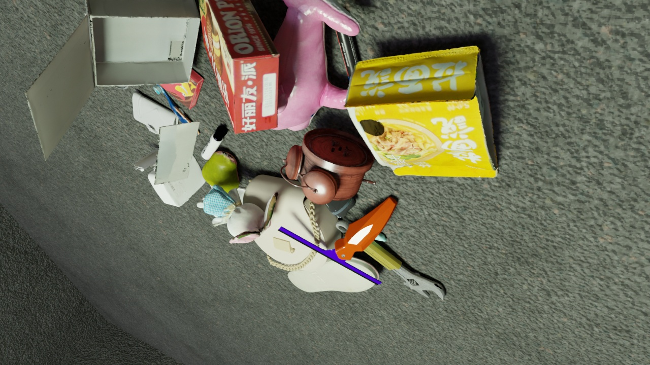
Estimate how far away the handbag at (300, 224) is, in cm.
99.2
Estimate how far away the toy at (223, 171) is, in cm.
102.5
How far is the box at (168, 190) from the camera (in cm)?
110.8
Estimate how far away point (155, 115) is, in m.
1.019
